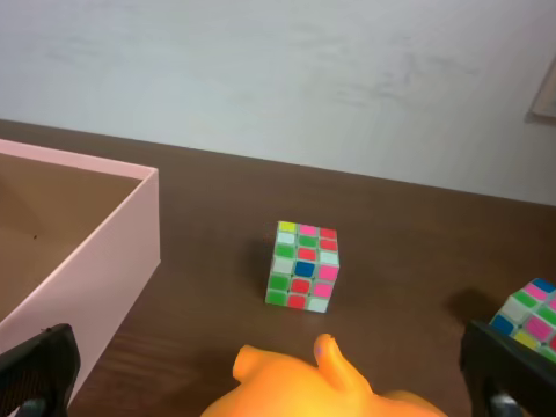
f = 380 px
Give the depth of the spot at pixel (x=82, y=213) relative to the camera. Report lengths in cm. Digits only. 34.2
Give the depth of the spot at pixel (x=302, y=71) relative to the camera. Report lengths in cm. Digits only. 55.6
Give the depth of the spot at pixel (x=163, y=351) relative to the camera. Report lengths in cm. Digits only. 28.3
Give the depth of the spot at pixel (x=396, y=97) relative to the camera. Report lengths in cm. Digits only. 56.7
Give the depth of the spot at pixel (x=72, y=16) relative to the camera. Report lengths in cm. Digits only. 53.4
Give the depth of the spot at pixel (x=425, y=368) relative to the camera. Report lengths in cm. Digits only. 30.9
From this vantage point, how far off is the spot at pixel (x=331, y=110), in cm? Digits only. 58.4
